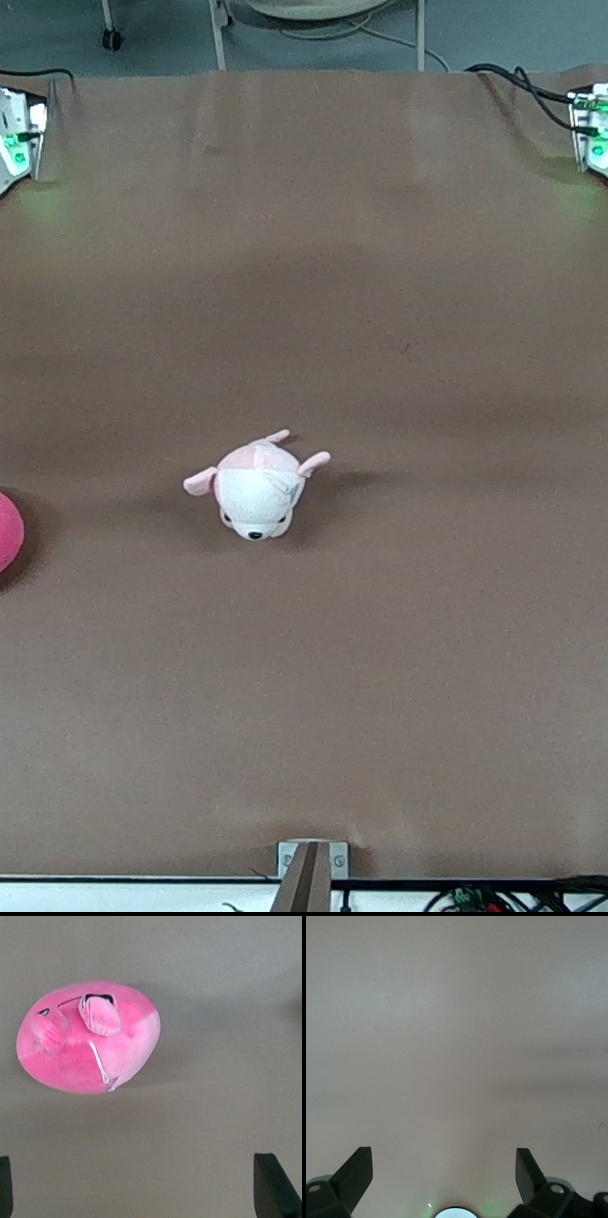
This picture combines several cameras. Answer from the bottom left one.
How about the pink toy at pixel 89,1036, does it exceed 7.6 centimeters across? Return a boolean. true
